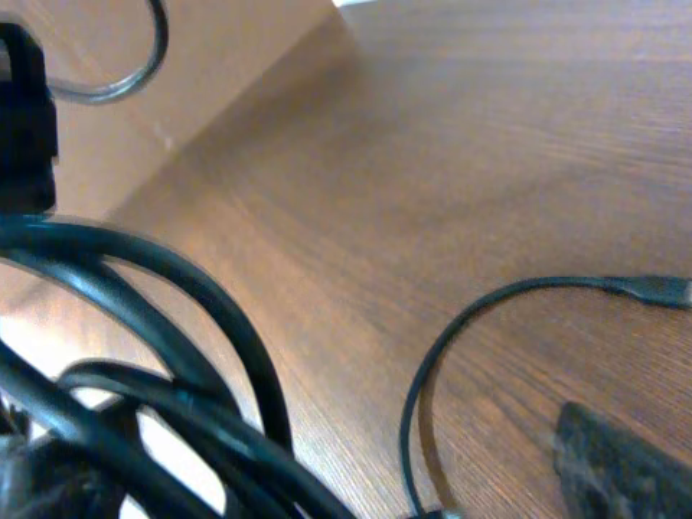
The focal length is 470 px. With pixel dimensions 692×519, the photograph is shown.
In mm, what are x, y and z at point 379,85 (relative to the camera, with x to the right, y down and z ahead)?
(41, -208, 558)

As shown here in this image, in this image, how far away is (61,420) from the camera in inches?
2.99

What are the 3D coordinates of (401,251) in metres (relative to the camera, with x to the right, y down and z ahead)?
(0.042, -0.006, 0.350)

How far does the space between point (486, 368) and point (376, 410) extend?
0.068 metres

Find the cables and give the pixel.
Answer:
(186, 359)

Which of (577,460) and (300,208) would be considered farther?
(300,208)

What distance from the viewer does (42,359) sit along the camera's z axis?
587 millimetres

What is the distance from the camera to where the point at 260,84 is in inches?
32.94

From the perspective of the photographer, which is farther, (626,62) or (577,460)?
(626,62)

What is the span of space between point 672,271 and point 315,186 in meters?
0.333

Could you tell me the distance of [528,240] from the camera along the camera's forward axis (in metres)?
0.292

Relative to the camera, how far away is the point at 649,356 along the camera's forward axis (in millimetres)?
212

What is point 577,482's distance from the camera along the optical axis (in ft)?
0.281

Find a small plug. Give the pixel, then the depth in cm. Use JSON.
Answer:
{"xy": [679, 293], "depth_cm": 22.0}

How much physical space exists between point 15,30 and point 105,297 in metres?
0.128

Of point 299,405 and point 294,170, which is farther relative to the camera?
point 294,170

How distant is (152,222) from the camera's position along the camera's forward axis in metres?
0.680

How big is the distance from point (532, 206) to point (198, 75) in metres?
0.694

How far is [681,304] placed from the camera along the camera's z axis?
0.218 m
